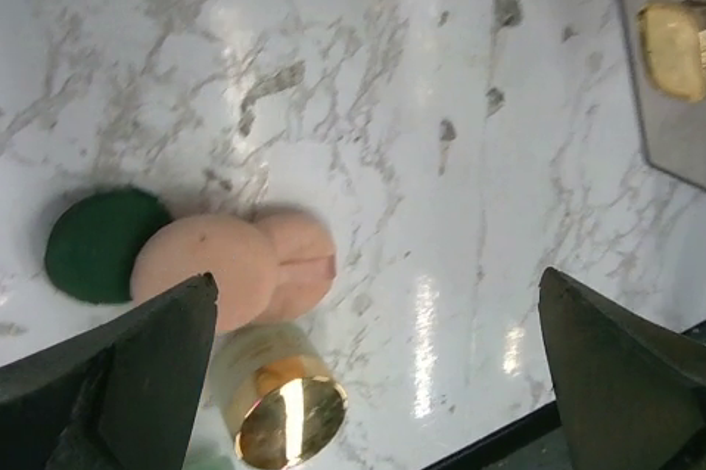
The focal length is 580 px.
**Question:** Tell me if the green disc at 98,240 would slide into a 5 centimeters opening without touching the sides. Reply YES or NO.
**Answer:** YES.

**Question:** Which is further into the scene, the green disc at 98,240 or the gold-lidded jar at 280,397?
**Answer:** The gold-lidded jar.

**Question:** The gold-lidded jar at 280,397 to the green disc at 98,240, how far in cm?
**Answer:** Approx. 10.3 centimeters.

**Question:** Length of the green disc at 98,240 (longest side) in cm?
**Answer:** Approx. 4.9 centimeters.

